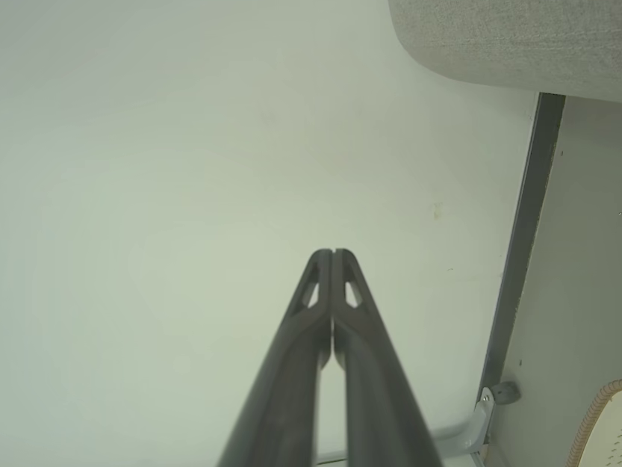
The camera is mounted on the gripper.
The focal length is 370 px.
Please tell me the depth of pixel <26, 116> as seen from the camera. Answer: 50.9 centimetres
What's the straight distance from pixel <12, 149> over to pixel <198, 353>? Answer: 44.2 centimetres
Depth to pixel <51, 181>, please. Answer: 54.9 centimetres
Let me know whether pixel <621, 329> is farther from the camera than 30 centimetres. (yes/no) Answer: yes
